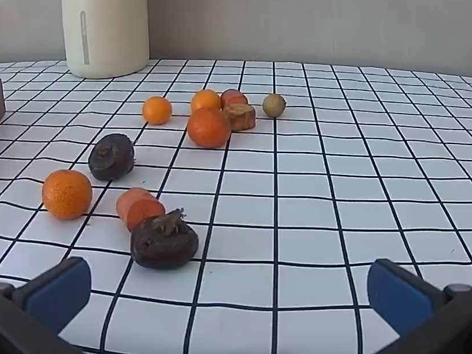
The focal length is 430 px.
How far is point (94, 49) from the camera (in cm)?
59.1
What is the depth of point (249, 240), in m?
0.297
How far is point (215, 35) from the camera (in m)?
0.711
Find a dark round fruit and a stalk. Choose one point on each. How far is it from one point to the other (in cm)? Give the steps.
Dark round fruit: at (111, 157), depth ≈ 35.5 cm
Stalk: at (164, 241), depth ≈ 26.4 cm
Offset in the image plane ≈ 8.0 cm
Depth offset = 35.5 − 26.4 = 9.1 cm
Distance = √(offset in the image plane² + depth offset²) = √(8.0² + 9.1²) = 12.1 cm
